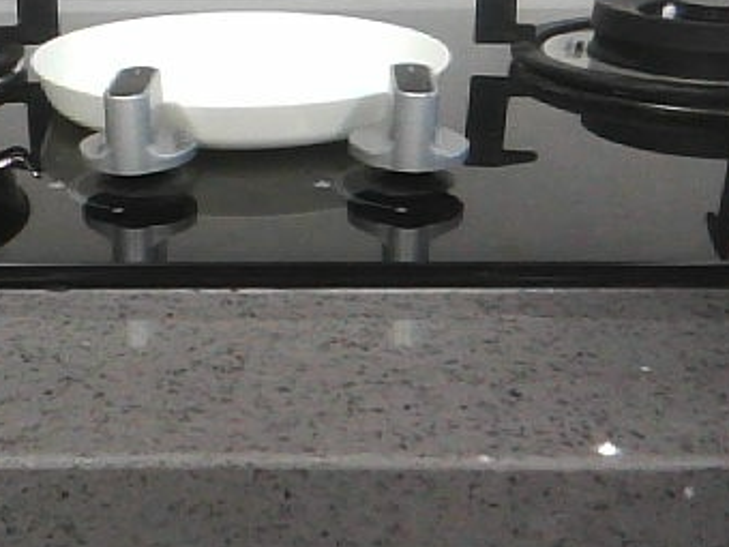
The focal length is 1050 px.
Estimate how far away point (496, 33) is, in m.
0.53
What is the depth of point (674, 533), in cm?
23.6
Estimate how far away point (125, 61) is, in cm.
53.2
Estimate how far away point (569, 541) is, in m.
0.24
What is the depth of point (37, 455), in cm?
23.3
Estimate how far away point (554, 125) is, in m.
0.82
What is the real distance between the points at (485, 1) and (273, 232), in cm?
35.9
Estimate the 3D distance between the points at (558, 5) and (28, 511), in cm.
66.6
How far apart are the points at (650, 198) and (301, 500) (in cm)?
68.8
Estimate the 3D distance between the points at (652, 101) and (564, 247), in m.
0.41
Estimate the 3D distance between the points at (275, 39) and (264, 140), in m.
0.17
